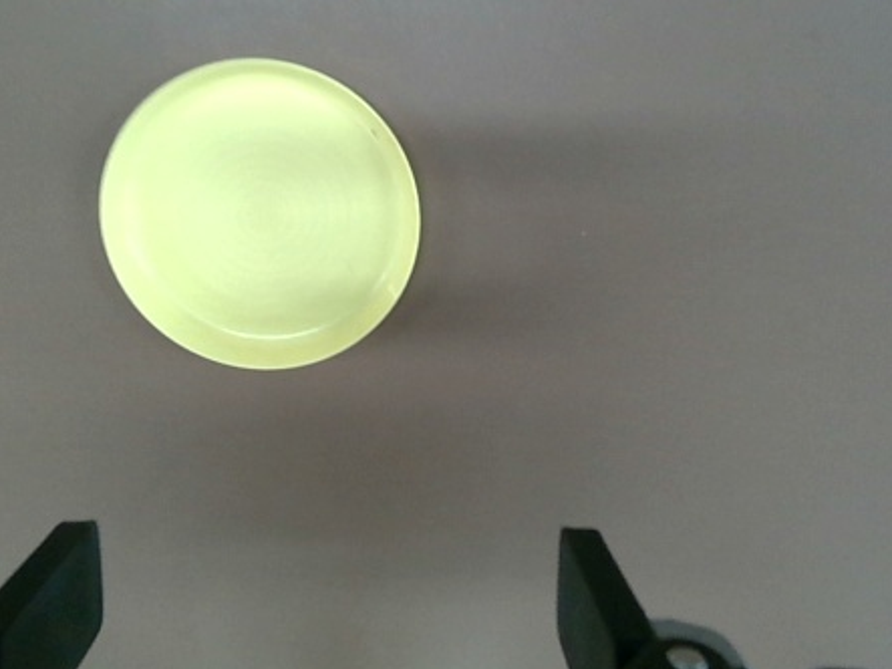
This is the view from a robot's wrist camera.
- the yellow plate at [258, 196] side relative to gripper (left/right): Left
- gripper-frame up/down to the yellow plate: 6 cm up
- forward reach from the jaw tips to the yellow plate: 31 cm
